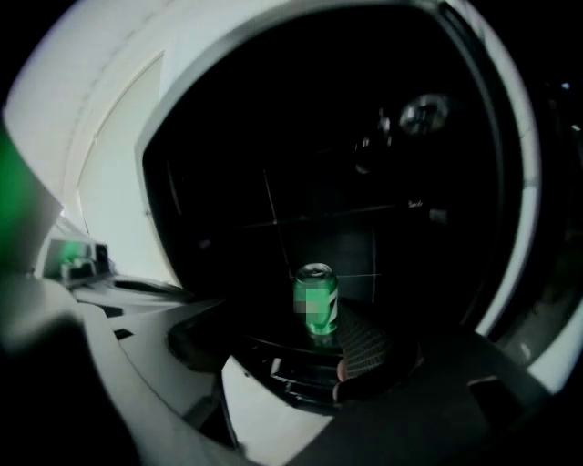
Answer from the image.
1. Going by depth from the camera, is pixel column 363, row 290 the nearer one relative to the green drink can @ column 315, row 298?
No.
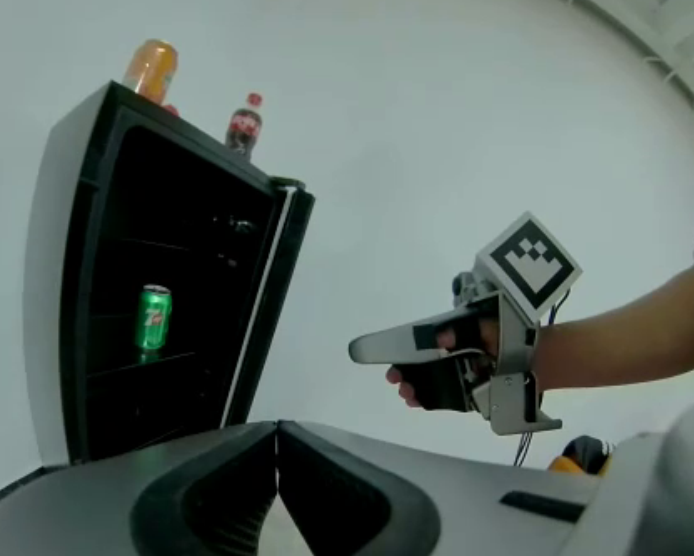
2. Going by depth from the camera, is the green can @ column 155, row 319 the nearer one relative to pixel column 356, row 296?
Yes.
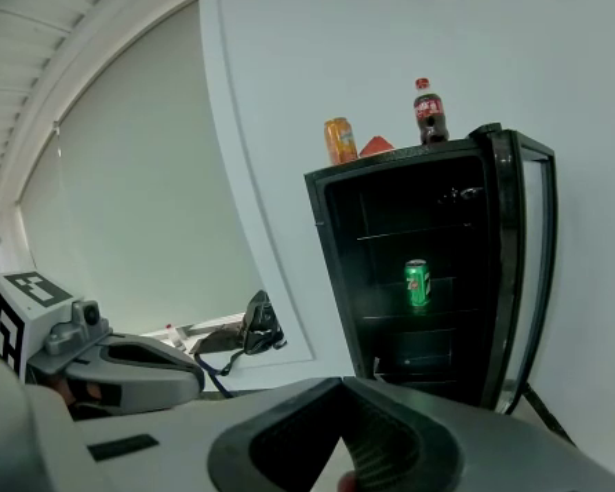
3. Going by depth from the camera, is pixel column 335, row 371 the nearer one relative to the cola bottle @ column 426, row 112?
No.
